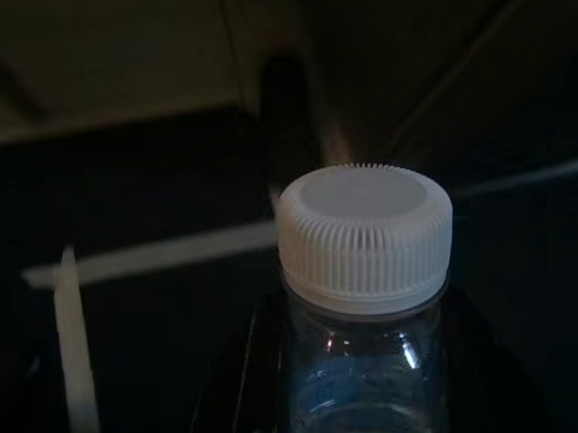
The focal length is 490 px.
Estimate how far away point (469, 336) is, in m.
0.075
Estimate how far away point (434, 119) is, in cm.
37.1
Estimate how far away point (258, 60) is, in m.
0.647
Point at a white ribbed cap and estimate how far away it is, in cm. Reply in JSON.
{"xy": [365, 230], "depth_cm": 7.0}
